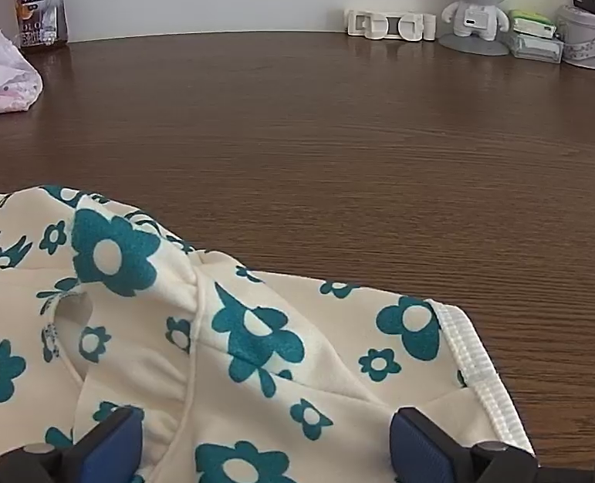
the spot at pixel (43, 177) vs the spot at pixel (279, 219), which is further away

the spot at pixel (43, 177)

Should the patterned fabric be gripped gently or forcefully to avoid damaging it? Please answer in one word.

Gently

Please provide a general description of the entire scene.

A cream fabric item with a teal floral pattern and a white edge lies in the foreground on a dark brown wooden surface, with two dark gripper fingers at the bottom of the view. Several small items, including a white figure and a white plastic piece, stand near the pale wall at the upper right. A pink item and a dark container are partly visible at the upper left.

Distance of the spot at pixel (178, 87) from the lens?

roughly 0.482 meters

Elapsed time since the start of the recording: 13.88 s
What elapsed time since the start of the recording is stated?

The stated elapsed time is 13.88 seconds.

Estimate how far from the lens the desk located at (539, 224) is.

roughly 0.280 meters

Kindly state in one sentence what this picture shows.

The picture shows a cream fabric item with teal flowers lying on a dark wooden surface in front of two gripper fingers, with several small objects in the background.

